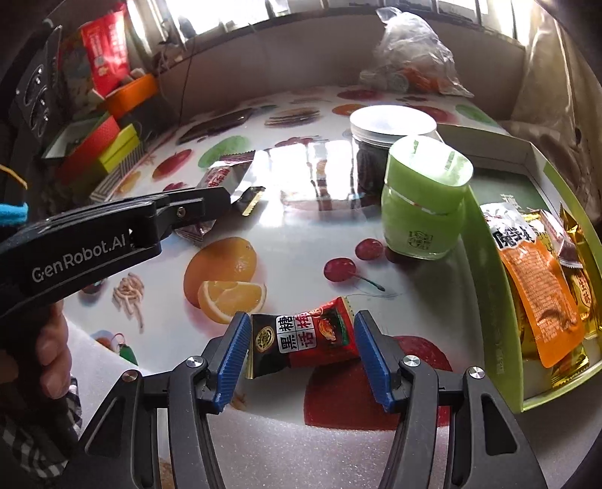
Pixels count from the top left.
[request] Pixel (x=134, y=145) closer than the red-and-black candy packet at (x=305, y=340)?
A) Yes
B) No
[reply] B
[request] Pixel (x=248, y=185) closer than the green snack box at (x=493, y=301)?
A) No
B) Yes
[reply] A
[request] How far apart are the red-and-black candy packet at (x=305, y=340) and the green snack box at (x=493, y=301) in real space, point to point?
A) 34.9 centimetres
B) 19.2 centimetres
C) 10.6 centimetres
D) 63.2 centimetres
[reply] C
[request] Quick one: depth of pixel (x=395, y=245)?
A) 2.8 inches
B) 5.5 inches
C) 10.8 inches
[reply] B
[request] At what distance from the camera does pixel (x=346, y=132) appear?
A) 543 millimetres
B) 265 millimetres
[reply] B
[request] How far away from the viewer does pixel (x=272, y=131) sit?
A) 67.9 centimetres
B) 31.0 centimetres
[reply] B
